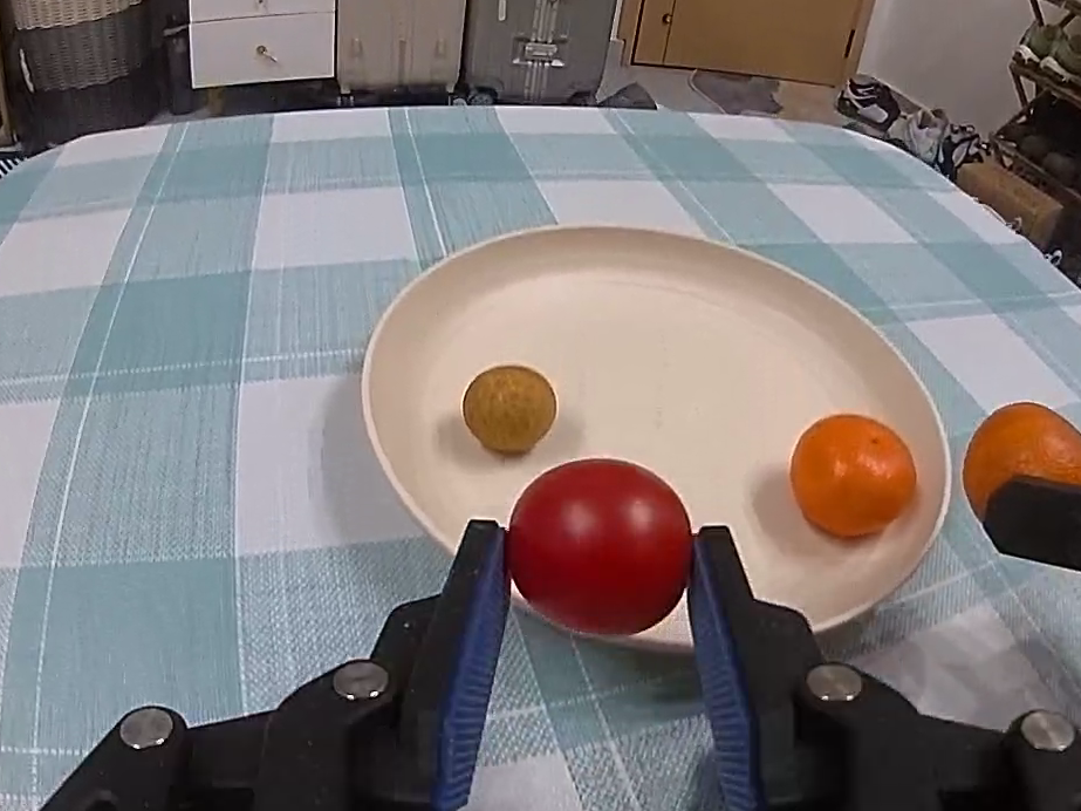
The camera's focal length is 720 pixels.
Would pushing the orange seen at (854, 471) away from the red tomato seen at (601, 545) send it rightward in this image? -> yes
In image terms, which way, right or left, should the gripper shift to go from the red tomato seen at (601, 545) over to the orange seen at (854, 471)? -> right
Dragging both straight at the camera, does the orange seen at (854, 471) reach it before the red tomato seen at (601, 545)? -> no
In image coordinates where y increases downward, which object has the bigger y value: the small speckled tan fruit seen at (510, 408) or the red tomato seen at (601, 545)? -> the red tomato
